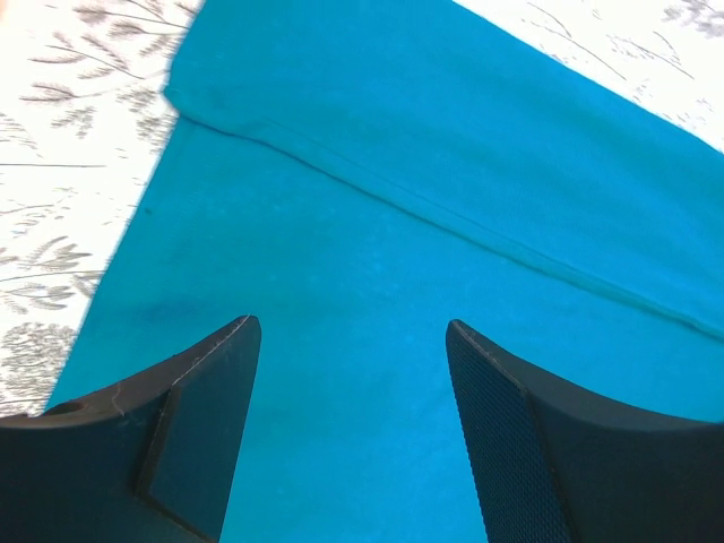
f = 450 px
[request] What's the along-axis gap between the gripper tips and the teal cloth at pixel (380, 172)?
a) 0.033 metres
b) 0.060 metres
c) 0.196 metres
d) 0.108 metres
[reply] d
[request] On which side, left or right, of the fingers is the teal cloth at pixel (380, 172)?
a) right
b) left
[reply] a
